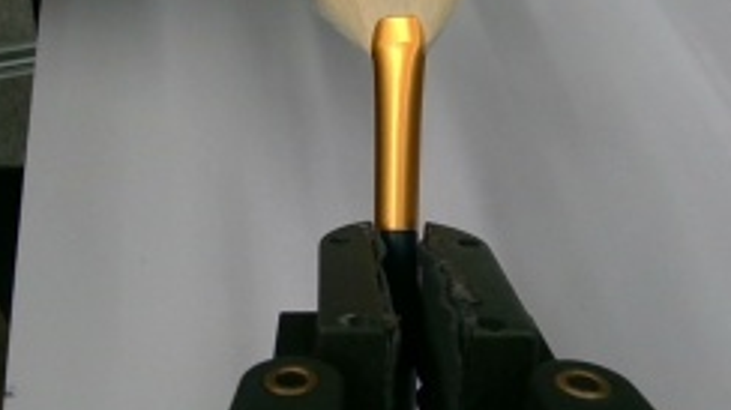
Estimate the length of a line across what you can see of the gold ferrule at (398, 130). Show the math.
True size ≈ 2.9 cm
Endpoints: (398, 16), (398, 231)
Size in pixels = 231 - 16 = 215 px
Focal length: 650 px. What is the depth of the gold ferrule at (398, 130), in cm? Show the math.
Distance = focal length × true size / size in pixels = 650 × 2.9 / 215 = 8.8 cm
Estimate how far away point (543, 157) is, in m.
0.232
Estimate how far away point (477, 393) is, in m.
0.069
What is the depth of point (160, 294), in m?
0.216
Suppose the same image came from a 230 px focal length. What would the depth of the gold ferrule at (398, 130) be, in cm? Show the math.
Distance = focal length × true size / size in pixels = 230 × 2.9 / 215 = 3.1 cm
